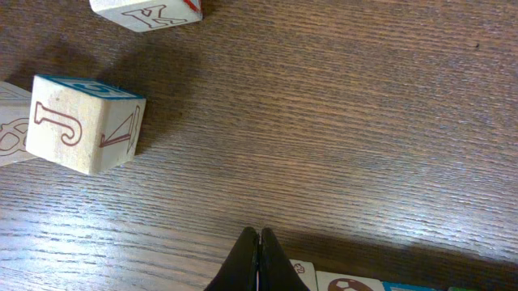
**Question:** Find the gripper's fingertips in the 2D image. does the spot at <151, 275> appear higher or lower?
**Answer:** The spot at <151, 275> is lower in the 2D image.

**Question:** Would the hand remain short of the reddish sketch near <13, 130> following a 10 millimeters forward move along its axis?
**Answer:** yes

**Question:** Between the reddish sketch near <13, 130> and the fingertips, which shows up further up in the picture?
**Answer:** In the picture, the reddish sketch near <13, 130> appears further up.

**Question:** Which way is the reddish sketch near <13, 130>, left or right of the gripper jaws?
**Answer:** Left, judging by the image.

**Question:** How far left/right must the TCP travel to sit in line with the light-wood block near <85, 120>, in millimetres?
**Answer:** Something like 62 millimeters to the left.

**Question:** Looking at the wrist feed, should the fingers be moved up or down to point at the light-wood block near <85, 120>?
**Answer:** Shift up.

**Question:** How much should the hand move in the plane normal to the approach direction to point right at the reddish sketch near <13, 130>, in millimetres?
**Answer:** Move 106 millimeters to the left and 30 millimeters up.

